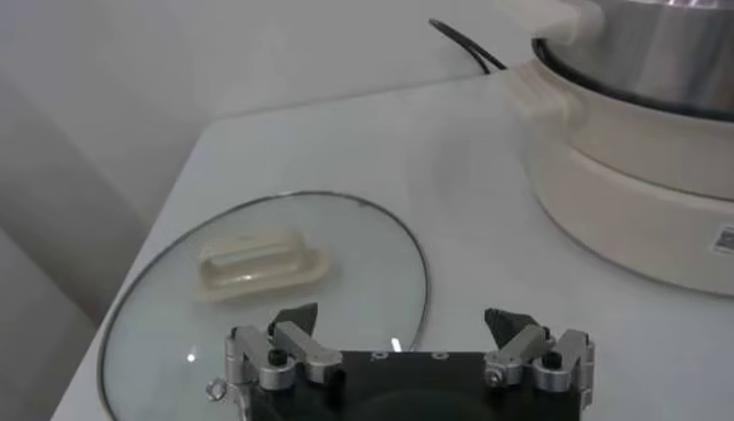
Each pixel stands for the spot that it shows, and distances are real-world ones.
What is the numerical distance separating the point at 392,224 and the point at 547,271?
15.1 cm

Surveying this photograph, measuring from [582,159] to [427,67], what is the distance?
38.5 cm

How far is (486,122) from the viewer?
0.55 meters

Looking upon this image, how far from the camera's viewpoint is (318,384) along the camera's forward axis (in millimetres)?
146

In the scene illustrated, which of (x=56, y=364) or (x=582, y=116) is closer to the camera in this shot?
(x=582, y=116)

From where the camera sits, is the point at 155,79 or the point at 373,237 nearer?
the point at 373,237

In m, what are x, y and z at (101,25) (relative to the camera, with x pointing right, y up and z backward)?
(-0.363, 0.253, -0.580)

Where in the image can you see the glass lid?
[163, 320]

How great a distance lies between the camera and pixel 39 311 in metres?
0.66

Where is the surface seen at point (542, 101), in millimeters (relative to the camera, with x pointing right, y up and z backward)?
(130, 80, -302)

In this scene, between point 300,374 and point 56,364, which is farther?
point 56,364

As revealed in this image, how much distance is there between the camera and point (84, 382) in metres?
0.34

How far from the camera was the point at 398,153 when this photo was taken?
0.53 meters

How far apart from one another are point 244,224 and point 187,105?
0.31 m

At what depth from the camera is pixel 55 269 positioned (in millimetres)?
850

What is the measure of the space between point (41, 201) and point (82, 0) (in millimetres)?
380

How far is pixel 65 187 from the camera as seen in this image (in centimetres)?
73.4

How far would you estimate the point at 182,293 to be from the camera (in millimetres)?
392
